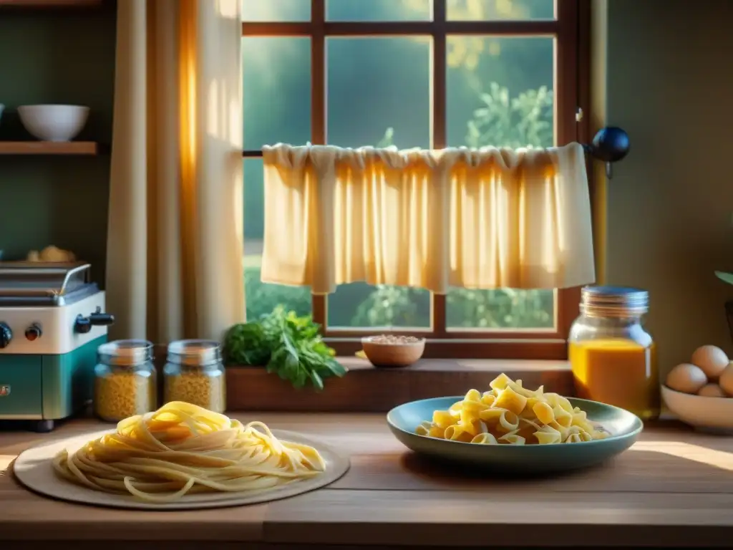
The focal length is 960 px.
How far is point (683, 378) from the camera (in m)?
2.227
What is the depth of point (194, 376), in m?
2.352
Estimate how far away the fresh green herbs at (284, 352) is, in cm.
249.8
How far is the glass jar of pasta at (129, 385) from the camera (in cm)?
229.5
